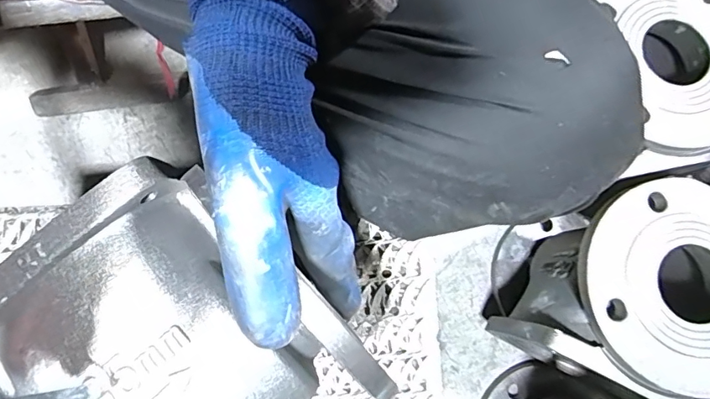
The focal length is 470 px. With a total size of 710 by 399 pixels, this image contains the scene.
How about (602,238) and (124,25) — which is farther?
(124,25)

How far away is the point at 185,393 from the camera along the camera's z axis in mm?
222

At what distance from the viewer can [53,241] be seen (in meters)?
0.222

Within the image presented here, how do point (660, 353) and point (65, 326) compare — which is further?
point (660, 353)

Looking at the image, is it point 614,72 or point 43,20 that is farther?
point 43,20

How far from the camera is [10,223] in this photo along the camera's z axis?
0.359 metres

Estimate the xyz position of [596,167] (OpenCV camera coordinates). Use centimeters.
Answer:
(10.5, -1.4, 22.1)

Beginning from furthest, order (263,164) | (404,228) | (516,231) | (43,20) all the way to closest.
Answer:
1. (516,231)
2. (43,20)
3. (404,228)
4. (263,164)

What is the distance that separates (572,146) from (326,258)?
12.1cm

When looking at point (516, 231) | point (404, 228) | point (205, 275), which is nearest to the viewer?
point (205, 275)

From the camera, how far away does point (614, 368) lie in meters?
0.417

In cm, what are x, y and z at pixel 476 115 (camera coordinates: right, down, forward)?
(5.3, -3.8, 21.7)

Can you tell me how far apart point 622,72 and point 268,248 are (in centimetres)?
16.7

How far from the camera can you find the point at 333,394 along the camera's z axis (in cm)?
37.9

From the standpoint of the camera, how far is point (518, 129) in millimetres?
214

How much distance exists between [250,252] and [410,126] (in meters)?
0.101

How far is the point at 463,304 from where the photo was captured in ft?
1.959

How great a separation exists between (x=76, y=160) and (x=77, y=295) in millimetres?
423

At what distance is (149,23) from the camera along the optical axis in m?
0.317

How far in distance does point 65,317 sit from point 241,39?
0.163m

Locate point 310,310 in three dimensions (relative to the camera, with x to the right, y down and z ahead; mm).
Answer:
(-20, 49, 208)

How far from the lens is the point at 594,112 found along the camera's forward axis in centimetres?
21.3

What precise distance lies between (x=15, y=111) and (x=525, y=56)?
0.635 metres
